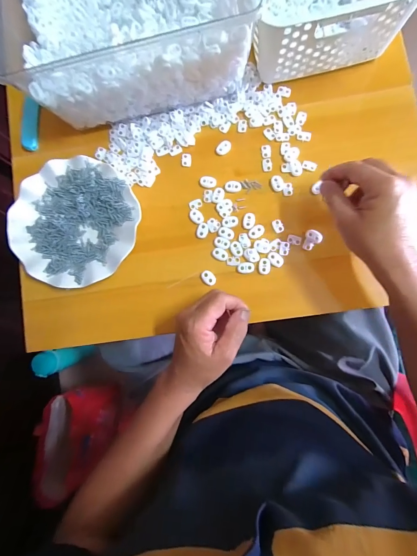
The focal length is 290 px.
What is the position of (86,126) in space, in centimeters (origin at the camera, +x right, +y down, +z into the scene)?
(-18.0, -22.3, 43.0)

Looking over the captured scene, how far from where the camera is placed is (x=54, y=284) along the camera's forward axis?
1.354ft

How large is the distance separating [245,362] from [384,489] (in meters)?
0.23

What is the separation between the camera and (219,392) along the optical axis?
0.41 metres

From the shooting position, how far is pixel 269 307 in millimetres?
395

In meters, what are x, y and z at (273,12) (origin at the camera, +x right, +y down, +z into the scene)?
(0.093, -0.380, 0.418)

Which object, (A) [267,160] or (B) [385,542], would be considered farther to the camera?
(A) [267,160]

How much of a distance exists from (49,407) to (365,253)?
0.74 meters

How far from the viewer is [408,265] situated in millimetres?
288

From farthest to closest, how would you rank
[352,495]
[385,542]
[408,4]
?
[408,4] > [352,495] > [385,542]

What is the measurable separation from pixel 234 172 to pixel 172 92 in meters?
0.13

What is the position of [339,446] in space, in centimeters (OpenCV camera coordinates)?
(13.5, 17.4, 30.2)

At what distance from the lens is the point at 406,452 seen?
41.4 centimetres

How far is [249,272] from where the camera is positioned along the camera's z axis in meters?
0.40

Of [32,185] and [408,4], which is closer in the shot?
[408,4]

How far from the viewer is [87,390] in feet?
2.86

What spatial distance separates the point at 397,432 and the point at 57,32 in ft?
2.40

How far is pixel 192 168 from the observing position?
1.402ft

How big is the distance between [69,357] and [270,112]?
27.93 inches

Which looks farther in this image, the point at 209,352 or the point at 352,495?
the point at 209,352

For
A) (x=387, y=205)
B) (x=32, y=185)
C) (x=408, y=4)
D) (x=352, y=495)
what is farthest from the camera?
(x=32, y=185)

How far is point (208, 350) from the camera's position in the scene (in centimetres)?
32.5

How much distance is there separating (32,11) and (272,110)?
13.28 inches
